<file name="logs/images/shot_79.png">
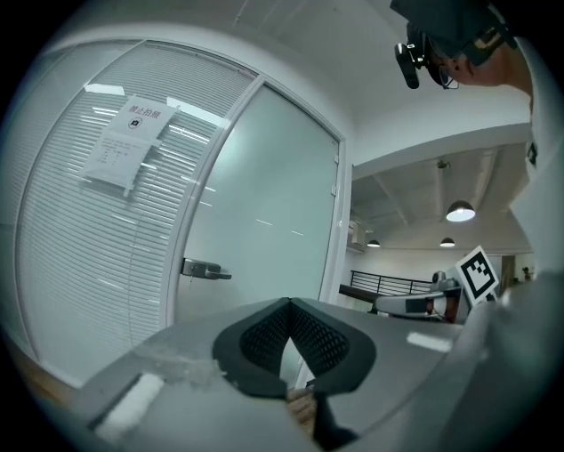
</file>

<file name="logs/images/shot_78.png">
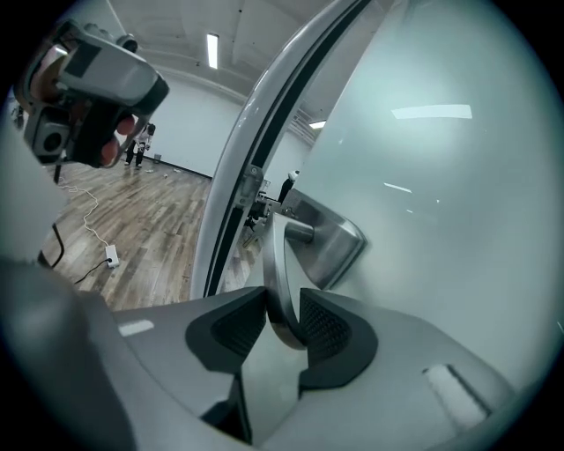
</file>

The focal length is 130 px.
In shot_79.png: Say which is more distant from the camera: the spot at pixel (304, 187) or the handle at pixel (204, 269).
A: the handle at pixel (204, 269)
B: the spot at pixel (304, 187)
B: the spot at pixel (304, 187)
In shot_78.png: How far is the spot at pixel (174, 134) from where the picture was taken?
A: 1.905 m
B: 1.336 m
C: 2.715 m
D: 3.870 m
C: 2.715 m
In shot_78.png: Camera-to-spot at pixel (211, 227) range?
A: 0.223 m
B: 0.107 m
A: 0.223 m
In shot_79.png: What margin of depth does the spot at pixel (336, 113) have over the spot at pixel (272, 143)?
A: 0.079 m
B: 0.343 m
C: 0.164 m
B: 0.343 m
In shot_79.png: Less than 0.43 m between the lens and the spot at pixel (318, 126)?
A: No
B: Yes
A: No
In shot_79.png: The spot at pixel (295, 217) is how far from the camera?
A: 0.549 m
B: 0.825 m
B: 0.825 m
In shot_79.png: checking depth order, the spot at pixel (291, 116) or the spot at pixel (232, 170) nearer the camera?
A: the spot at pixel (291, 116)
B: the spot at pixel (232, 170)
B: the spot at pixel (232, 170)
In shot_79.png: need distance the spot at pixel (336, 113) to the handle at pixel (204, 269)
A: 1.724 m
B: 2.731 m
A: 1.724 m
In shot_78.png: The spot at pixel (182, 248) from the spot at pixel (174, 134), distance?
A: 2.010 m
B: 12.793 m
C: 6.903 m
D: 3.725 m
D: 3.725 m
